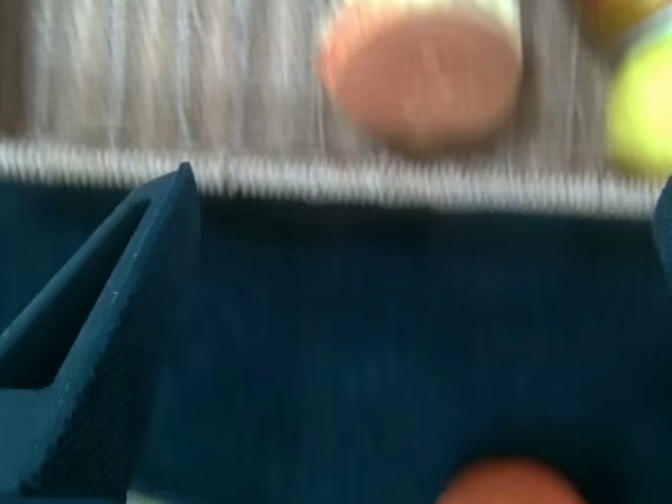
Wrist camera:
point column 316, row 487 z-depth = 11.5 inches.
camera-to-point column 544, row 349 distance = 11.1 inches.
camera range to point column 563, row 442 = 11.2 inches.
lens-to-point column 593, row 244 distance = 11.0 inches.
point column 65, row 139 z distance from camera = 11.1 inches.
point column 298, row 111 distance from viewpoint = 11.0 inches.
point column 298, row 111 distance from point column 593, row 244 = 5.7 inches.
